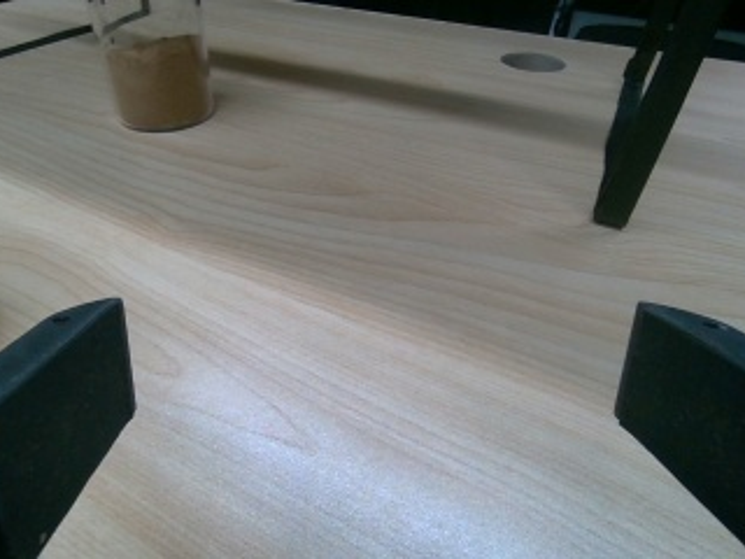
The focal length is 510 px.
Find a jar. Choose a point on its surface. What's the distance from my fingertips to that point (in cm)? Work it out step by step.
Where the fingertips would meet: at (367, 318), depth ≈ 11.2 cm
Jar: at (147, 29), depth ≈ 21.5 cm
Ahead = object depth − fingertip depth = 21.5 − 11.2 = 10.3 cm
Right of the fingertips ≈ -8.5 cm
Down from the fingertips ≈ -11.6 cm
Total distance = √(ahead² + right² + down²) = √(10.3² + (-8.5)² + (-11.6)²) = 17.7 cm
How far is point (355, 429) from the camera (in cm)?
11.7
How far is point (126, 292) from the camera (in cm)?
15.1
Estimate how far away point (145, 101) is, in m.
0.230
